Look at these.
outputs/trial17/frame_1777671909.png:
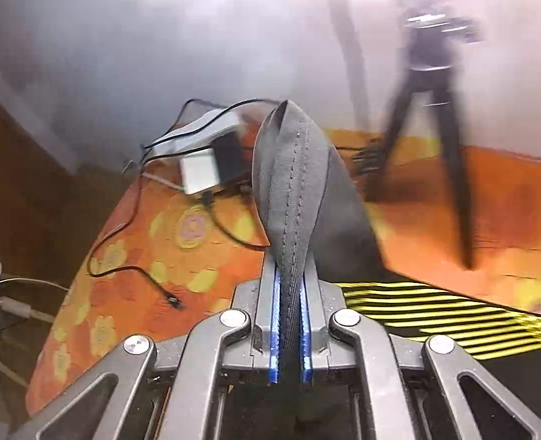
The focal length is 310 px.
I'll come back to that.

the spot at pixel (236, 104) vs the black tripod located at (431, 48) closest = black tripod located at (431, 48)
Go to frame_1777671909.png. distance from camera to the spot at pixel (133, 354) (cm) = 7
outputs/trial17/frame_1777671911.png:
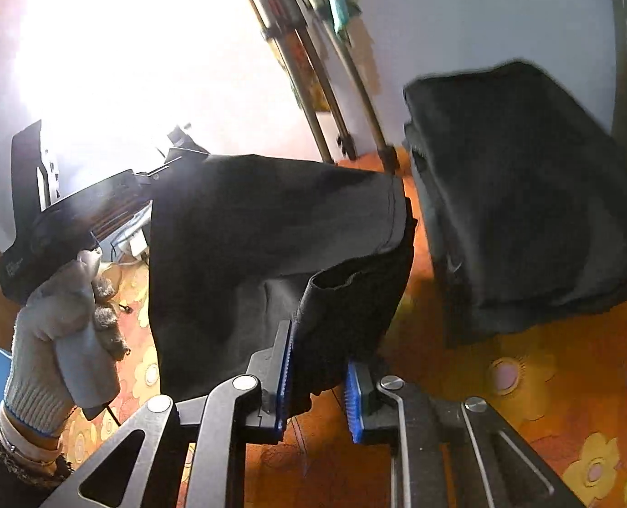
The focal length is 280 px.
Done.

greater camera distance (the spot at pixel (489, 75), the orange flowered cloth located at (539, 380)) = spot at pixel (489, 75)
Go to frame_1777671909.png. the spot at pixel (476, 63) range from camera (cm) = 19
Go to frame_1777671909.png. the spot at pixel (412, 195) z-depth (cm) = 28
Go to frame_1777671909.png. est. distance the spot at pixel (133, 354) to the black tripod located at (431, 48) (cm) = 17
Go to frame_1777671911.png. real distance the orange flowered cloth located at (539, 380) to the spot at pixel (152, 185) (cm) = 35
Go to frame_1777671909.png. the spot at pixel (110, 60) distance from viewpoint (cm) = 43
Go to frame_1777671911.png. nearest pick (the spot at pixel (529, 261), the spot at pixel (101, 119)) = spot at pixel (529, 261)
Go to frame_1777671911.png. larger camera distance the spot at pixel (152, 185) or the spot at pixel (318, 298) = spot at pixel (152, 185)
